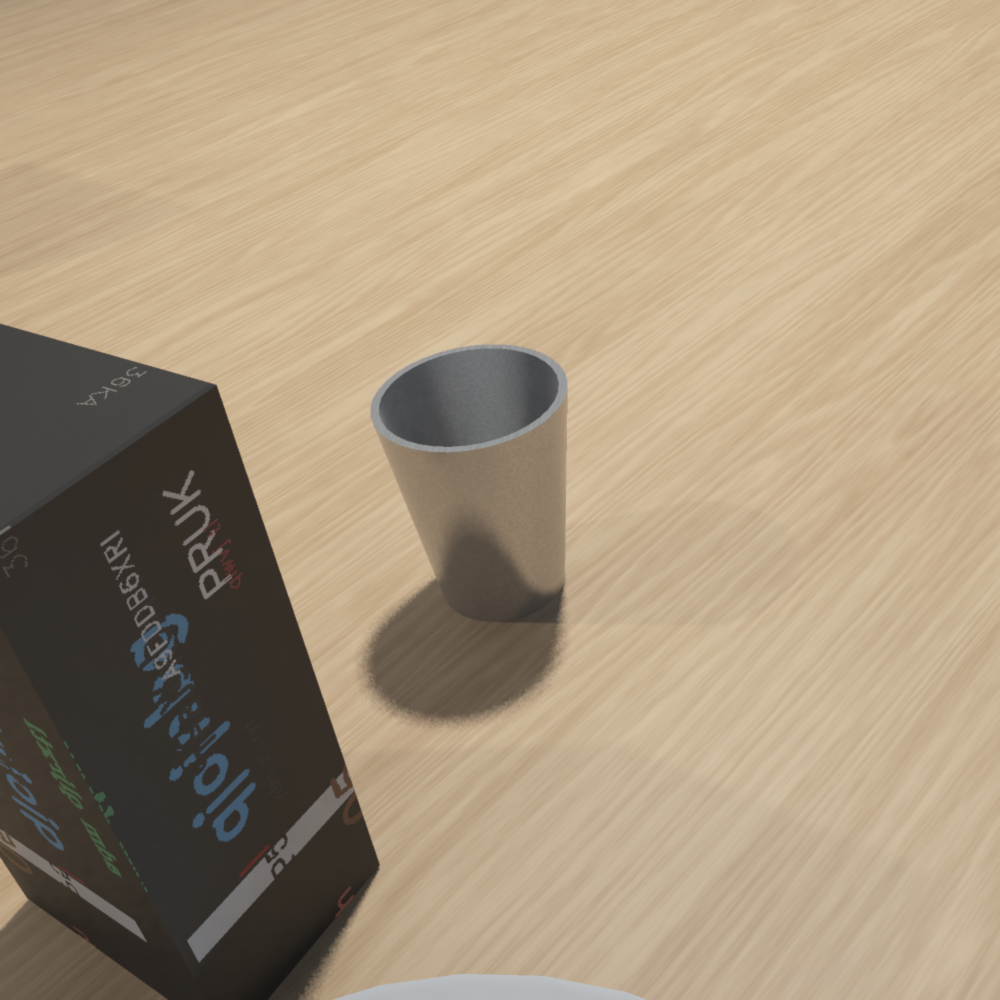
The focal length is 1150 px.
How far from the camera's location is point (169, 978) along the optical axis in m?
0.306

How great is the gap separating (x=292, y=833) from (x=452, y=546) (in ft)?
0.414

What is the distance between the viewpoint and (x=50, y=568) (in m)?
0.224

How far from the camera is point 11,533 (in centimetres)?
21.5

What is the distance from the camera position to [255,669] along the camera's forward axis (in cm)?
28.0

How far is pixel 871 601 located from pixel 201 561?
0.822ft

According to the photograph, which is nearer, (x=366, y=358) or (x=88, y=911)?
(x=88, y=911)

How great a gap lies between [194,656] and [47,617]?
0.140ft

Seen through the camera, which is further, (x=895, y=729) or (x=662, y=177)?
(x=662, y=177)

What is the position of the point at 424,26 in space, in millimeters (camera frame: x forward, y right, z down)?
(1130, -74, -464)

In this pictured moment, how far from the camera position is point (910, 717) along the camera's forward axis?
0.365 meters

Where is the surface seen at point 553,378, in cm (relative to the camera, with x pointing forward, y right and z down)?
(40.4, 1.9, -4.3)

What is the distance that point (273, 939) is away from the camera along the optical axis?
31.4 cm

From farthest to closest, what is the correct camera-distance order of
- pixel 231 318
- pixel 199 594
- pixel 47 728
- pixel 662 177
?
pixel 662 177 → pixel 231 318 → pixel 199 594 → pixel 47 728

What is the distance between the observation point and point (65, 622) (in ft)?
0.756

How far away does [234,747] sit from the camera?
0.923ft

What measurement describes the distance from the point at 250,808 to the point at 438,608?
15.7 cm

